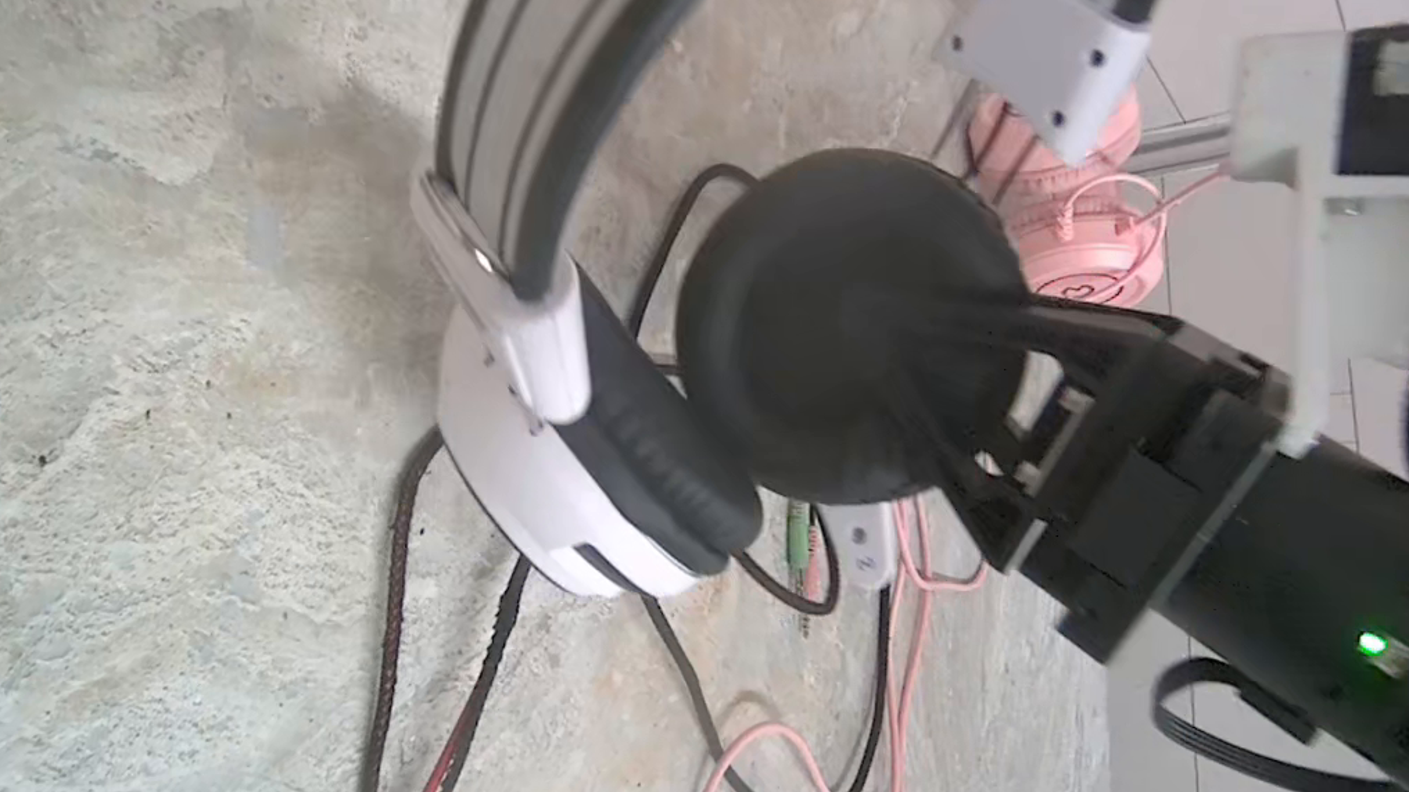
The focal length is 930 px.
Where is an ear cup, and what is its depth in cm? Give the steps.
Position in the image: (662, 463)
Edge pixels: (590, 476), (684, 396)
Apparent size = √((684 − 590)² + (476 − 396)²) = 123 px
True size ≈ 3.0 cm
Depth = focal length × true size ÷ apparent size = 930 × 3.0 ÷ 123 = 22.7 cm
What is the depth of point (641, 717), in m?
0.352
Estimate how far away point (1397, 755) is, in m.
0.203
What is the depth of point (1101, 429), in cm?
21.4
